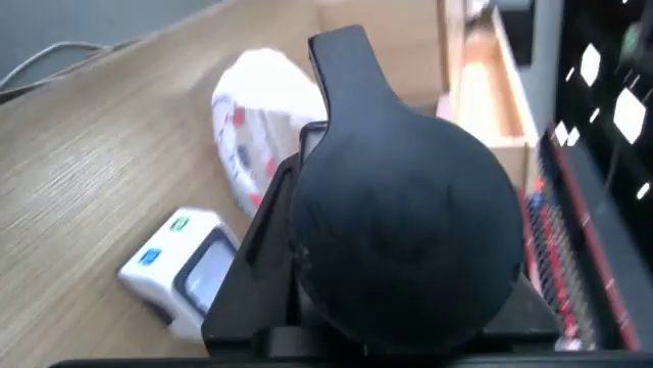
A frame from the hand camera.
How much farther the spot at pixel 199,118 is than the spot at pixel 49,269 from the camera: 150 millimetres.
Measured from the camera, the spot at pixel 140,279 is 299 millimetres away.
The depth of the spot at pixel 56,82 is 268 millimetres.
The distance between the lens and the spot at pixel 165,146 is 361 millimetres.
The distance from the camera to the spot at pixel 260,161 is 442 millimetres.
As the crow flies, the spot at pixel 131,210 to the spot at pixel 165,146 is 78 millimetres.
The distance from the spot at pixel 56,82 to the spot at pixel 260,161 is 225 millimetres.
